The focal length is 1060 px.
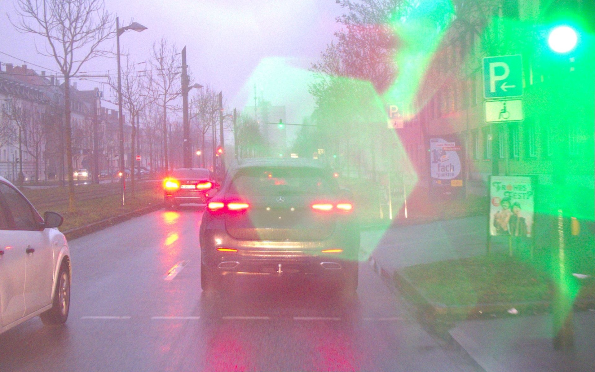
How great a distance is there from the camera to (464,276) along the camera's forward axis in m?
12.9

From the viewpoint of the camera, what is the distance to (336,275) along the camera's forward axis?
11.5 m

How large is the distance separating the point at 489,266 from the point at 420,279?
225 centimetres

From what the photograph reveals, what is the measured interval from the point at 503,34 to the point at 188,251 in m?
6.17

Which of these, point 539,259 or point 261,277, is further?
point 539,259

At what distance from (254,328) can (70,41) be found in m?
19.9

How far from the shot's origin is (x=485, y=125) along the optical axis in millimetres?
15290

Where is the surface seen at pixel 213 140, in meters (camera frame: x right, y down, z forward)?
(-0.90, -0.44, 11.53)

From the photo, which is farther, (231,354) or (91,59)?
(91,59)

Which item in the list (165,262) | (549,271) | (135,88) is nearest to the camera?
(165,262)

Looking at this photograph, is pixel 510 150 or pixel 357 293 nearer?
pixel 357 293

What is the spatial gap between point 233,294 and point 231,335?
0.44m

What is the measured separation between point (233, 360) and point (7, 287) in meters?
3.98

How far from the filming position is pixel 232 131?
11511 millimetres

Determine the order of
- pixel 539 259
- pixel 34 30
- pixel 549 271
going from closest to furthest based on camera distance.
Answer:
1. pixel 549 271
2. pixel 539 259
3. pixel 34 30

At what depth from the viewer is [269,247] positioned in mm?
11494

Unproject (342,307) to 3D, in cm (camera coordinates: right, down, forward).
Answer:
(51, 134, 1147)

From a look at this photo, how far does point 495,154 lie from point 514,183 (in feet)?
1.62

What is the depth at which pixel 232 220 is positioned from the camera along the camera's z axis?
1153 cm

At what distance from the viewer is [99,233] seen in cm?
2436

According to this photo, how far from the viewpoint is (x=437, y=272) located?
44.4 ft

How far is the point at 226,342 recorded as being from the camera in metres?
11.3

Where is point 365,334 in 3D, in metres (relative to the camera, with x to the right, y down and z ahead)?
(0.75, 1.61, 11.33)
